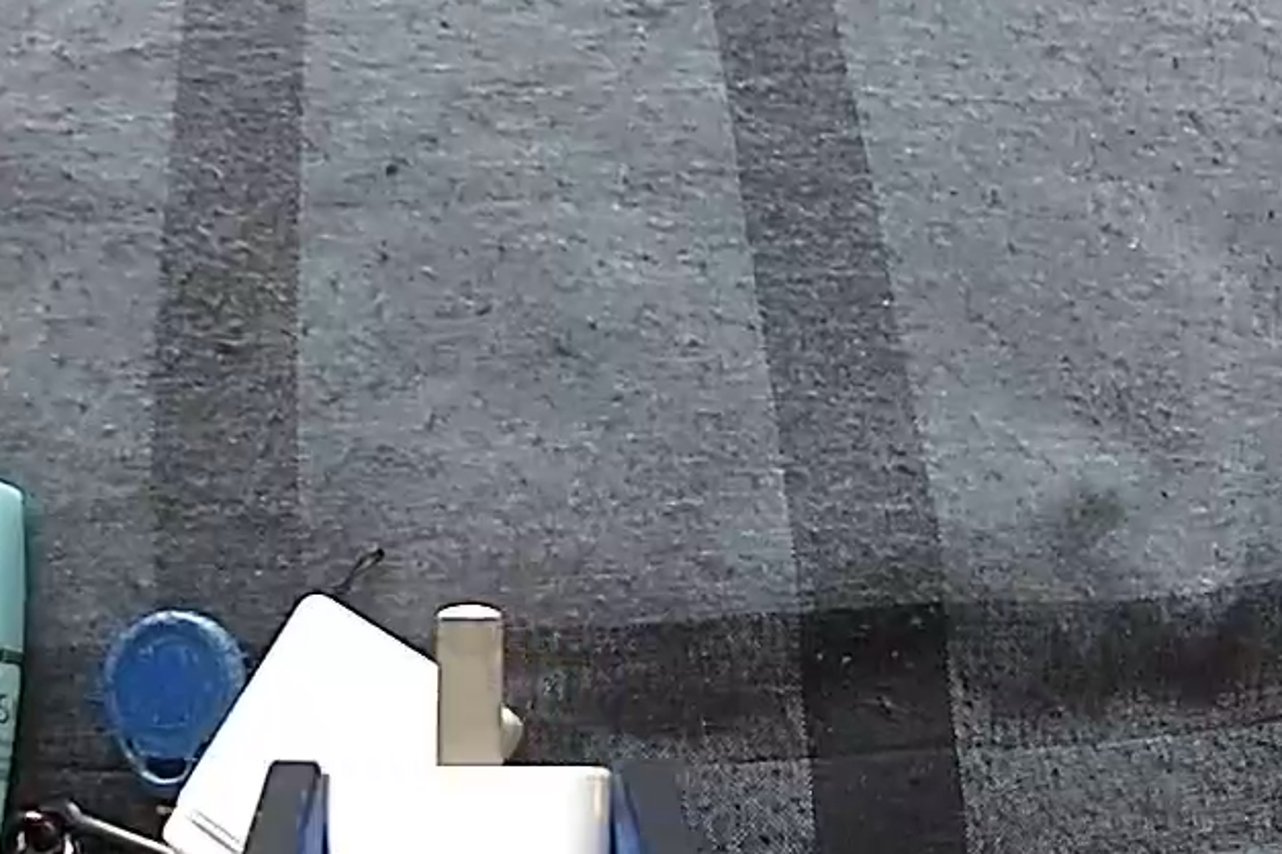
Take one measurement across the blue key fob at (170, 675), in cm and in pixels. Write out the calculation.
True span ≈ 2.9 cm
Edge pixels: (119, 751), (211, 618)
Span in the image = √((211 - 119)² + (751 - 618)²) = 162 px
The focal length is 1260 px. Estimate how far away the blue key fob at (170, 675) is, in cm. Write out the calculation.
Distance from the camera = focal length · true span / span in the image = 1260 · 2.9 / 162 = 22.6 cm
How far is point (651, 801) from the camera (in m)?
0.109
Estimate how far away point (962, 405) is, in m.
0.228
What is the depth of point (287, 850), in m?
0.102
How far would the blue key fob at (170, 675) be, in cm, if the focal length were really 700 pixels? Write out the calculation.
Distance from the camera = focal length · true span / span in the image = 700 · 2.9 / 162 = 12.5 cm
